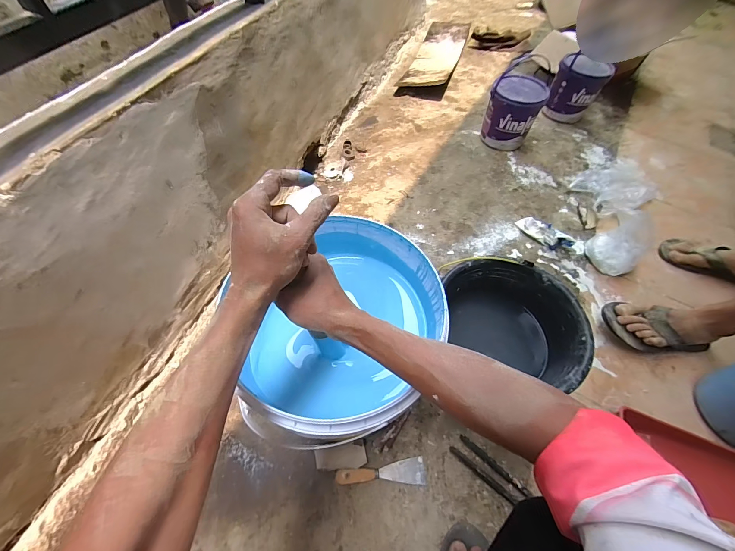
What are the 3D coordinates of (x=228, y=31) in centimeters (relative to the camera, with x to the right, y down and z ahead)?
(-27.7, -48.5, 63.4)

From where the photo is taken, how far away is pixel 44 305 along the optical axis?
46.3 cm

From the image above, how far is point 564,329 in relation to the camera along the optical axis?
2.126ft

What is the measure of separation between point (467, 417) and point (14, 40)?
67.7cm

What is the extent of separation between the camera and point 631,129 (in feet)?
4.190

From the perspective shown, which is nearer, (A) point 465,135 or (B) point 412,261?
(B) point 412,261

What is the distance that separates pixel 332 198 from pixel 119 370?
2.018 feet

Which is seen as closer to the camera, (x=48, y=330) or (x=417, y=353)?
(x=417, y=353)

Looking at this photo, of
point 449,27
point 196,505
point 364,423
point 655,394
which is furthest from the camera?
point 449,27

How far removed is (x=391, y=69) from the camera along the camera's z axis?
4.918ft

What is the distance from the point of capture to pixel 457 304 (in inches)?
29.56

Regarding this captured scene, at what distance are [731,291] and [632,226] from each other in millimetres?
311

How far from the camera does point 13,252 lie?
0.409 metres

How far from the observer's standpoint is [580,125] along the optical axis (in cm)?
126.8

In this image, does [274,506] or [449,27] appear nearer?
[274,506]

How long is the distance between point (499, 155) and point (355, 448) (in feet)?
3.567

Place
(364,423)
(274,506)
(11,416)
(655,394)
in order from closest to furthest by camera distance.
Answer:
(364,423) → (11,416) → (274,506) → (655,394)

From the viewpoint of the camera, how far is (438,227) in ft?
3.196

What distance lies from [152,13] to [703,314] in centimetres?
254.9

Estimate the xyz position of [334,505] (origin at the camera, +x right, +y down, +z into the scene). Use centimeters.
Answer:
(-6.1, 43.3, 60.0)

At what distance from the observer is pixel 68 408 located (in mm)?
551

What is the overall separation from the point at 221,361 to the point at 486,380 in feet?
0.764

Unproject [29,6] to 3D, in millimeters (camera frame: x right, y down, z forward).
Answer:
(-416, -331, 392)
